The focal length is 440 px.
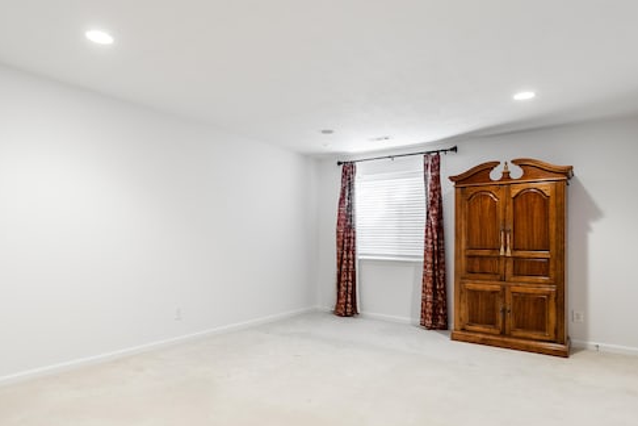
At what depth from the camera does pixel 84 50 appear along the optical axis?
2.96 m

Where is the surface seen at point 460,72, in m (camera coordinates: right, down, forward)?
(1.04, -1.03, 3.44)

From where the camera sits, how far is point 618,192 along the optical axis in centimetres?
471

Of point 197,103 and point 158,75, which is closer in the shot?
point 158,75

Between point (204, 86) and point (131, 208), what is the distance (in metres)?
1.37

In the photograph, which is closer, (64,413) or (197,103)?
(64,413)

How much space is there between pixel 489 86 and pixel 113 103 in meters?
3.24

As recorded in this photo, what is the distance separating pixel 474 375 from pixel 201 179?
333 cm

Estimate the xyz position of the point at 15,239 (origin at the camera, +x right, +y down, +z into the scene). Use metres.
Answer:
(-2.33, 0.21, 3.24)

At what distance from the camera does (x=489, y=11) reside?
2.55 metres

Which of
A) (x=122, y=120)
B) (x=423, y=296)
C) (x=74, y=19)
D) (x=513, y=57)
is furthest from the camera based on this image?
(x=423, y=296)

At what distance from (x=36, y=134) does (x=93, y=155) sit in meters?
0.49

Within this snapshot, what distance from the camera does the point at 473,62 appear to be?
10.6 ft

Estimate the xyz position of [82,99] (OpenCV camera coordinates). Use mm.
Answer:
(-2030, -969, 3725)

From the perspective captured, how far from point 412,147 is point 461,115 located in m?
1.52

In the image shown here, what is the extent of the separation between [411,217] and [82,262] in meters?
4.01

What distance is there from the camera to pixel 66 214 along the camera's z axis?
358cm

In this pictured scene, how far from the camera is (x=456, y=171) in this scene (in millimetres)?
5639

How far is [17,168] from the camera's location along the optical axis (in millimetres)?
3284

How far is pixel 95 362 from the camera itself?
370 centimetres

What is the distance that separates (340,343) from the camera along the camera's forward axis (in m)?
4.70

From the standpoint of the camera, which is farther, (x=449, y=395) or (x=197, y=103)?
(x=197, y=103)

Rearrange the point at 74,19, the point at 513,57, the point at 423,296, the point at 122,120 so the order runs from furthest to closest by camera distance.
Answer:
the point at 423,296 → the point at 122,120 → the point at 513,57 → the point at 74,19
